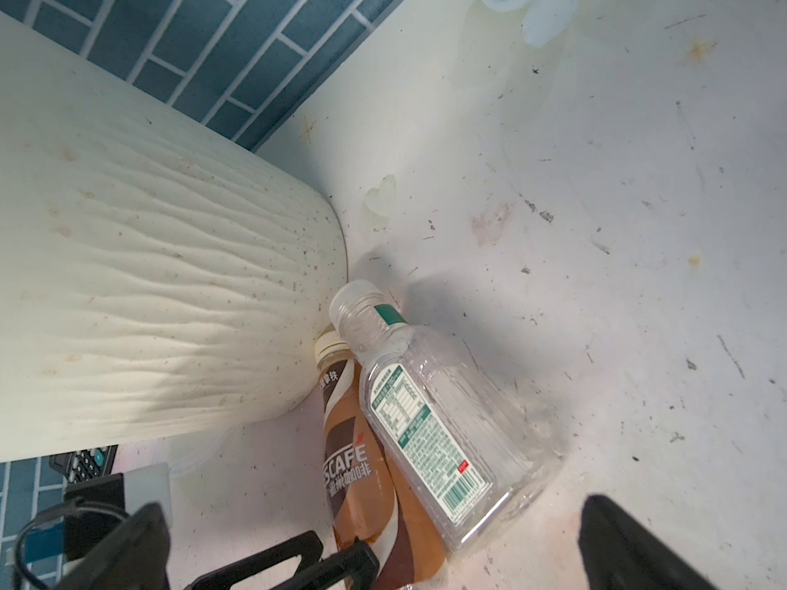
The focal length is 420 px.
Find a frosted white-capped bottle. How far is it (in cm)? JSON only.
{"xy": [447, 425], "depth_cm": 20.8}
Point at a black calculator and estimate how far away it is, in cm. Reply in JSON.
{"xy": [84, 464], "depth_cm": 64.6}
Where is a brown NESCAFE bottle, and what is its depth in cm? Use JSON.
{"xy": [381, 516], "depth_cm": 22.3}
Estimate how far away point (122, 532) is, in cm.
8.2
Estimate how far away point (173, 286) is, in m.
0.240
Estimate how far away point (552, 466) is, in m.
0.229
